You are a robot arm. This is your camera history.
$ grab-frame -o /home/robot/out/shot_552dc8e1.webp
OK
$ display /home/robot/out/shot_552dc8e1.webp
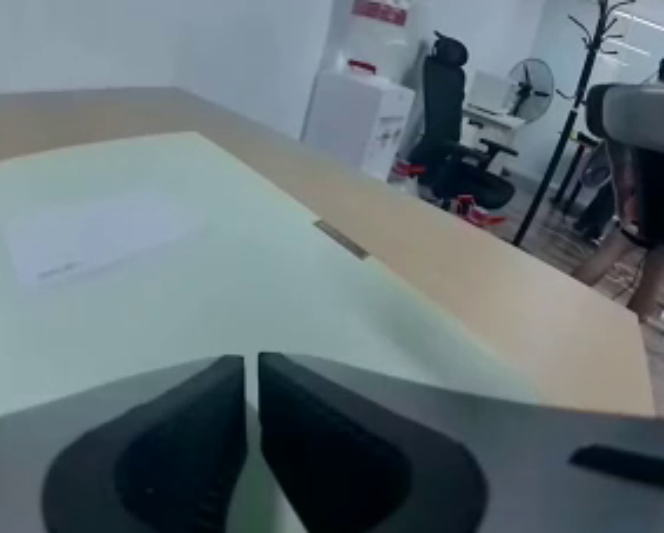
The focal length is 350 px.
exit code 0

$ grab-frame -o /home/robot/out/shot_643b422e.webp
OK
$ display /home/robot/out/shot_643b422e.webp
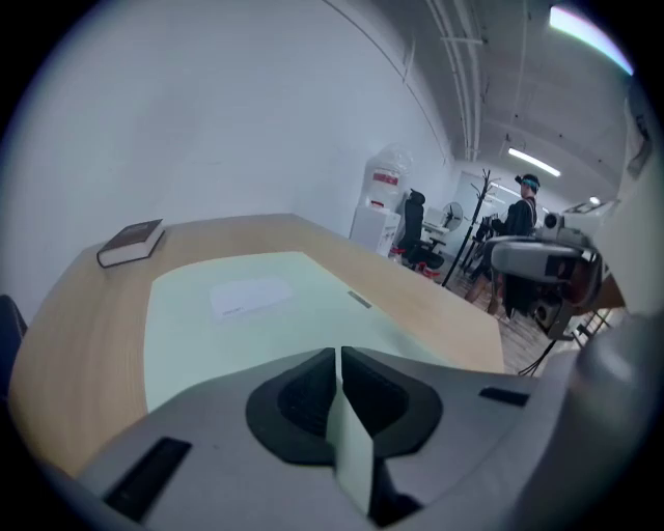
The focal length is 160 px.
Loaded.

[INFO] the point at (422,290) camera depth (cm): 38
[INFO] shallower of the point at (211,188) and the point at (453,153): point at (211,188)
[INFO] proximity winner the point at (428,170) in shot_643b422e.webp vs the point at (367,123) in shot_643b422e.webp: point at (367,123) in shot_643b422e.webp
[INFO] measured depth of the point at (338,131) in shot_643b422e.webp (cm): 78
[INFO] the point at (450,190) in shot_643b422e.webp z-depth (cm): 338
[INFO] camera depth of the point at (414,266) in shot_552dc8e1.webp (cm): 37
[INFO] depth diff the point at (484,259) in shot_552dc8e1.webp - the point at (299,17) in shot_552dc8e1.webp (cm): -52
